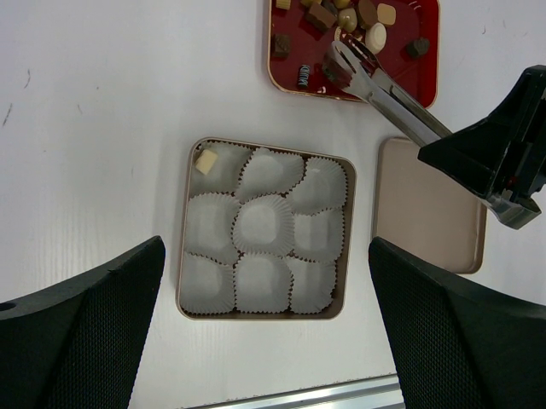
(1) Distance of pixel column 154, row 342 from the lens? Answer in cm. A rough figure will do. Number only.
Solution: 37
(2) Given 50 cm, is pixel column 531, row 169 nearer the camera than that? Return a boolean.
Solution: true
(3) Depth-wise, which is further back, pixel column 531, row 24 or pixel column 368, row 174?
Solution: pixel column 531, row 24
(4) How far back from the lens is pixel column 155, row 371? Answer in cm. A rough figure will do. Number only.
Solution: 37
